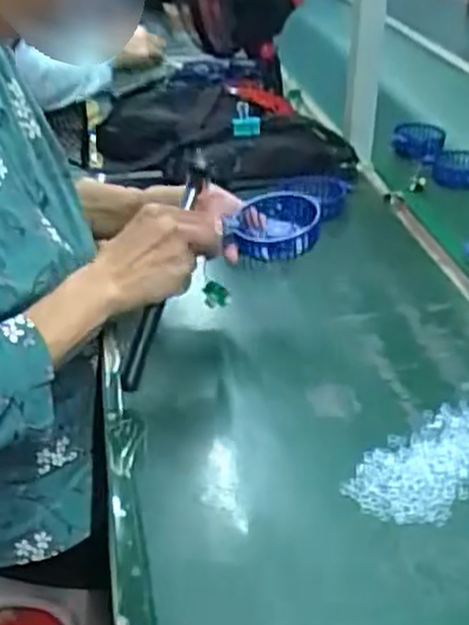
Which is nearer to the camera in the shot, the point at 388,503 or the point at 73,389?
the point at 388,503

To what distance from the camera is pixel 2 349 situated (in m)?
0.617

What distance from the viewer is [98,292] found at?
0.662m

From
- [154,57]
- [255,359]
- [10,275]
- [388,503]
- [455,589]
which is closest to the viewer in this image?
[455,589]

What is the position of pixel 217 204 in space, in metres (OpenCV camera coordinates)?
(-0.017, -0.113, 0.826)

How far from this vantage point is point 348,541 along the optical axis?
554mm

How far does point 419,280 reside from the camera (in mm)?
876

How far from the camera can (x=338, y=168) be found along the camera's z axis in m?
1.125

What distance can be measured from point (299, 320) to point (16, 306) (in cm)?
29.2

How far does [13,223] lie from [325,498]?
0.365m

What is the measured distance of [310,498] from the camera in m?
0.590

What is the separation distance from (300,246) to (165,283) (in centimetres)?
15.2

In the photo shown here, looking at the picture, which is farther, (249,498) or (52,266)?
(52,266)

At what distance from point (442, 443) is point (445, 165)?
2.115 ft

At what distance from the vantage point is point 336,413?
26.60 inches

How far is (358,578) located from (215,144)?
75.5 cm

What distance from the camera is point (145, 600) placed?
50.4cm

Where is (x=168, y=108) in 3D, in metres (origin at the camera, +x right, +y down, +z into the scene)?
(-0.099, -0.311, 1.225)

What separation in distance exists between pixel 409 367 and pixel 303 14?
4.141 feet

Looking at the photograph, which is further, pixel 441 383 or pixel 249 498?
pixel 441 383

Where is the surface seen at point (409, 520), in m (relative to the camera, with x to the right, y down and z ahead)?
(0.138, 0.164, 0.559)

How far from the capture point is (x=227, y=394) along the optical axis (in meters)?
0.724

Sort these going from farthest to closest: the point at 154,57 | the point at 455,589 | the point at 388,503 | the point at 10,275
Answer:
1. the point at 154,57
2. the point at 10,275
3. the point at 388,503
4. the point at 455,589
